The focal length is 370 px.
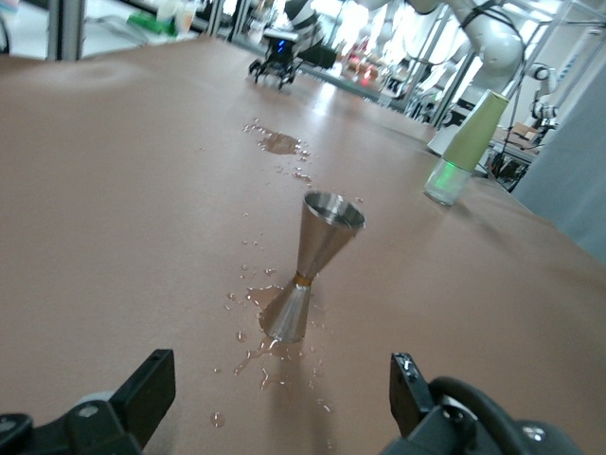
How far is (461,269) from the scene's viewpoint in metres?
0.541

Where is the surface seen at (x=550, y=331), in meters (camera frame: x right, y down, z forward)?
(0.323, 0.131, 0.480)

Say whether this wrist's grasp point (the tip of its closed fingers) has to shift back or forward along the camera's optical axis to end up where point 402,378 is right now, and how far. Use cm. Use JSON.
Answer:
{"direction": "back", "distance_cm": 3.6}

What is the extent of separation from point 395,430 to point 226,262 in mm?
205

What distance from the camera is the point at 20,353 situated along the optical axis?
215mm

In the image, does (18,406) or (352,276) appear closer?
(18,406)

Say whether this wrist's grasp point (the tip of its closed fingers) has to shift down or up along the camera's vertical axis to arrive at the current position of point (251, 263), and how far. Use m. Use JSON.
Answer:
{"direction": "up", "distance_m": 0.031}

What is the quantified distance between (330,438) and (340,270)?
0.659ft

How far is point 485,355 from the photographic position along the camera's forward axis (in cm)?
38.3

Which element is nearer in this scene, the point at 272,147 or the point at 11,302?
the point at 11,302

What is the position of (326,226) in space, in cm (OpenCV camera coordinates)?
(1.4, -0.4, 25.9)

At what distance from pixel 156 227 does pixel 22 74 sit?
410 mm

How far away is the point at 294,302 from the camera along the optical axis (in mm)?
320

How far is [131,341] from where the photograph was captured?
0.248 meters

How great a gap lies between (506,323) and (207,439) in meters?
0.390

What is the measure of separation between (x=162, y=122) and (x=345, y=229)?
1.507ft

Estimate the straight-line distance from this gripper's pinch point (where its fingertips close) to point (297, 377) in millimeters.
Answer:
119

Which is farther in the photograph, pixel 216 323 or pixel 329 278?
pixel 329 278

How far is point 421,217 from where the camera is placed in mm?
667

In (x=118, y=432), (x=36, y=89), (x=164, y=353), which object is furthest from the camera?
(x=36, y=89)

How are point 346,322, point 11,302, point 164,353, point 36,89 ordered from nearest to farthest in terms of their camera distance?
point 164,353 < point 11,302 < point 346,322 < point 36,89

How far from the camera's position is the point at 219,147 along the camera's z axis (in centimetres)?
59.6

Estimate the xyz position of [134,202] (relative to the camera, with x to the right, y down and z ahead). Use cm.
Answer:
(-17.9, -3.1, 38.3)

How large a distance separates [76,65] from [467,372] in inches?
31.20

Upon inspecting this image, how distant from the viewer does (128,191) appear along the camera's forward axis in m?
0.396

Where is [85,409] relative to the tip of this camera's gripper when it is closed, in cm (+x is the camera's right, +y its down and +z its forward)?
(-5.4, -1.0, -5.7)

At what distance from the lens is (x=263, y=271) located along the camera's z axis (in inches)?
14.38
